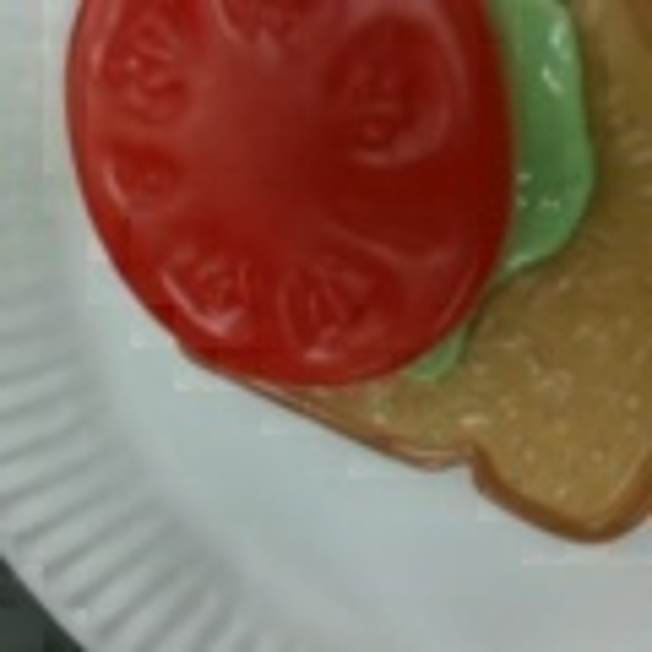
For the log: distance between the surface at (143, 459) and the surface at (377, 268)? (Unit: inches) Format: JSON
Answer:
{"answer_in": 3.5}
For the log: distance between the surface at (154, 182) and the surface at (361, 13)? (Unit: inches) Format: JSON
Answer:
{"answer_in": 1.5}
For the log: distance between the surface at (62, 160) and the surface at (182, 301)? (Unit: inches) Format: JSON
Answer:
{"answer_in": 1.8}
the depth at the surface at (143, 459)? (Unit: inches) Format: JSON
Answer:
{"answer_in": 6.9}
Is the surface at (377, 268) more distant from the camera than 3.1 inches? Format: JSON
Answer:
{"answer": true}
